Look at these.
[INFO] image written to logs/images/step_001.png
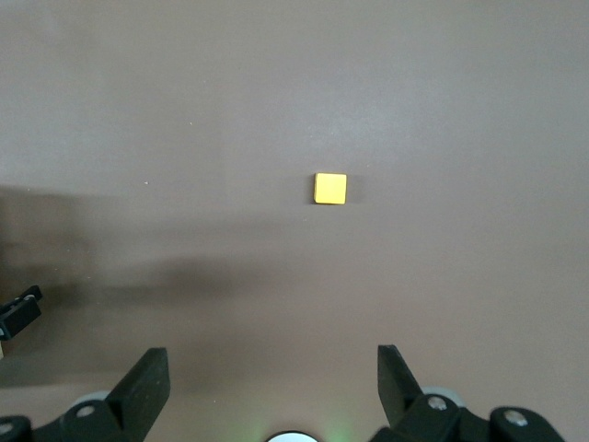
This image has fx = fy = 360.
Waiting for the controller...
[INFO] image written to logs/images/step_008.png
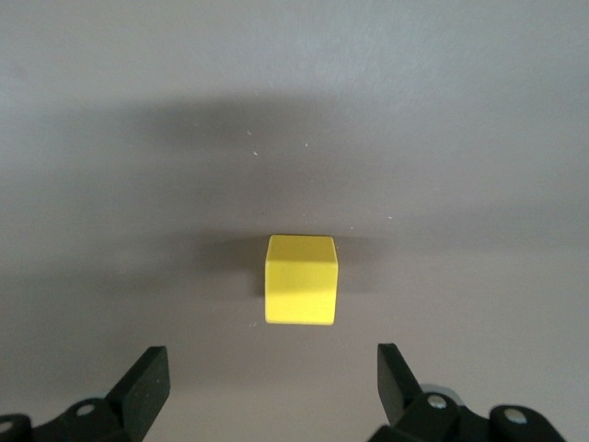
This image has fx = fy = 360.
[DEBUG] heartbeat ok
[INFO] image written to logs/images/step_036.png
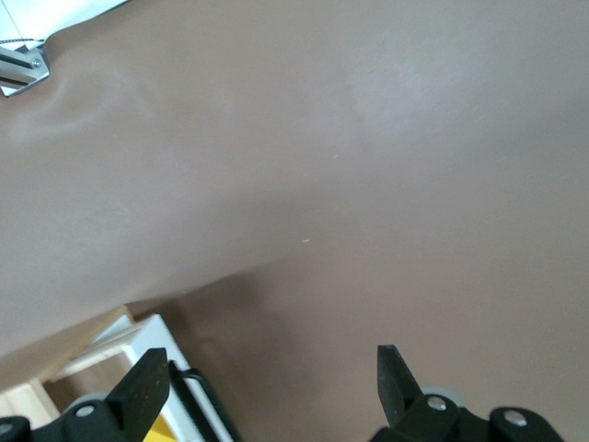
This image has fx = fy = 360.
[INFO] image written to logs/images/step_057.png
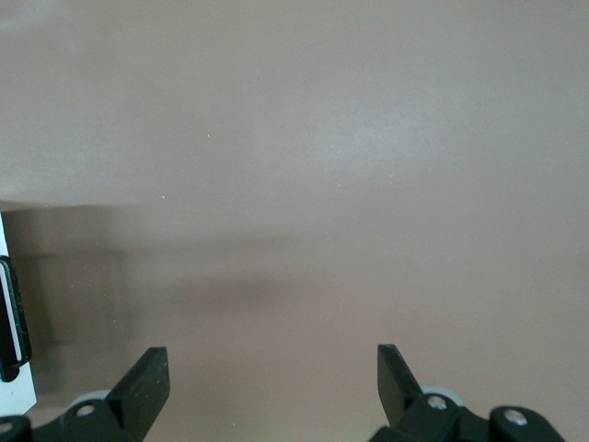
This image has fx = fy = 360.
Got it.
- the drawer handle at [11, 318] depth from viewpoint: 0.52 meters
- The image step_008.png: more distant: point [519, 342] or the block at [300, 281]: point [519, 342]
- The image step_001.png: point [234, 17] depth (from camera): 0.61 meters
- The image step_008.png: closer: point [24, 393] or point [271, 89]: point [271, 89]
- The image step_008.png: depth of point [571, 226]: 0.29 meters
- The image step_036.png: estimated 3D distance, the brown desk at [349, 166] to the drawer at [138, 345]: 0.37 meters
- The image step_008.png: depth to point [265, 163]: 0.27 meters
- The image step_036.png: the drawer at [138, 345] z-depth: 0.40 meters
